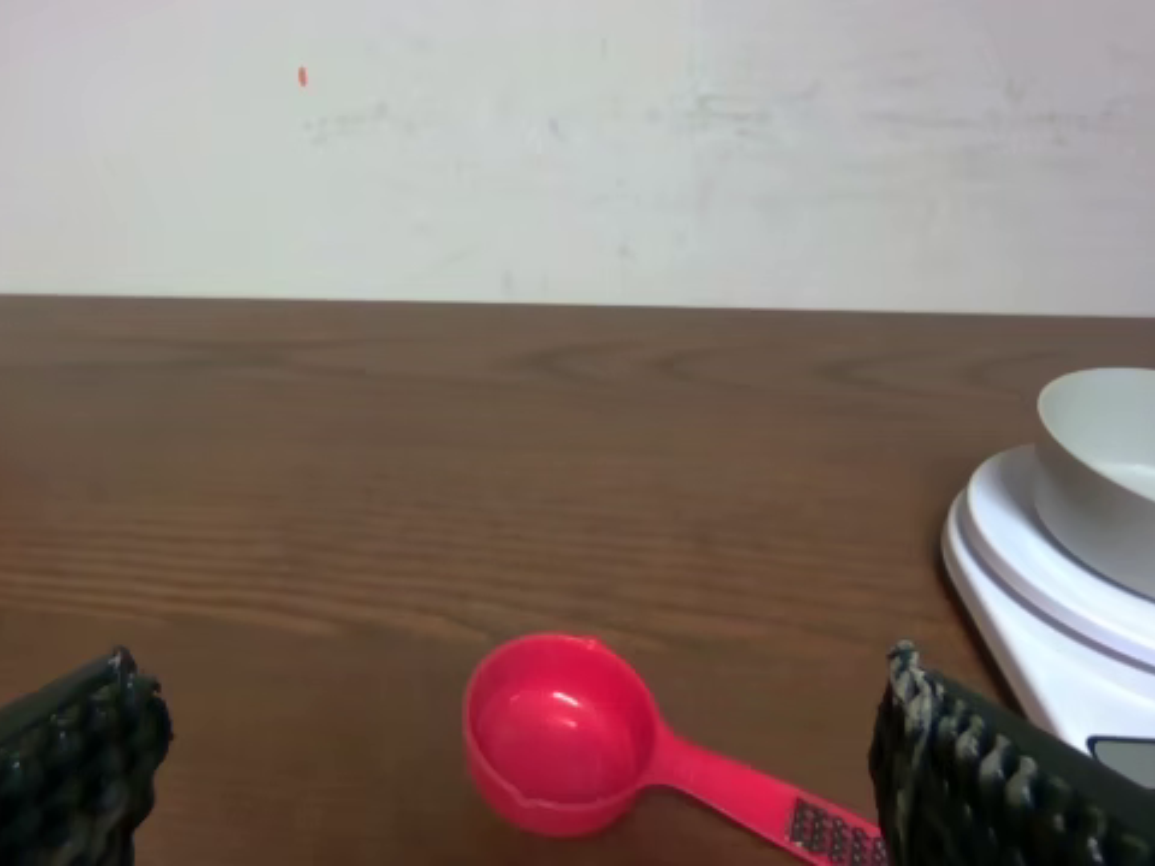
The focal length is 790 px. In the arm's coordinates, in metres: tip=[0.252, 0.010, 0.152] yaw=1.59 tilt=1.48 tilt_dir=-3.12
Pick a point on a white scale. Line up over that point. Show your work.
White scale: pixel (1062, 612)
Spot straight below the gripper: below the image
Error right in the image: about 0.196 m
Error up in the image: about 0.145 m
Image right, in the arm's axes = (cos(yaw), sin(yaw)) = (cos(1.59), sin(1.59)) = (-0.019, 1.000)
Image up, in the arm's axes = (-sin(yaw), cos(yaw)) = (-1.000, -0.019)
Move = error right * image right + error up * image up = 0.196 * (-0.019, 1.000) + 0.145 * (-1.000, -0.019) = (-0.149, 0.193) m
Target = tip + move = (0.252, 0.010) + (-0.149, 0.193) = (0.103, 0.203) m
Distance to move = sqrt((-0.149)^2 + 0.193^2) = 0.244 m
Lined up to begin with (within 0.02 m)? 0.244 >= 0.02, so no
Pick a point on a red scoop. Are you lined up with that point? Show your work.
Red scoop: pixel (561, 732)
Spot straight below the gripper: below the image
Error right in the image: about 0.011 m
Error up in the image: about 0.115 m
Image right, in the arm's axes = (cos(yaw), sin(yaw)) = (cos(1.59), sin(1.59)) = (-0.019, 1.000)
Image up, in the arm's axes = (-sin(yaw), cos(yaw)) = (-1.000, -0.019)
Move = error right * image right + error up * image up = 0.011 * (-0.019, 1.000) + 0.115 * (-1.000, -0.019) = (-0.115, 0.009) m
Target = tip + move = (0.252, 0.010) + (-0.115, 0.009) = (0.137, 0.019) m
Distance to move = sqrt((-0.115)^2 + 0.009^2) = 0.115 m
Lined up (within 0.02 m)? 0.115 >= 0.02, so no
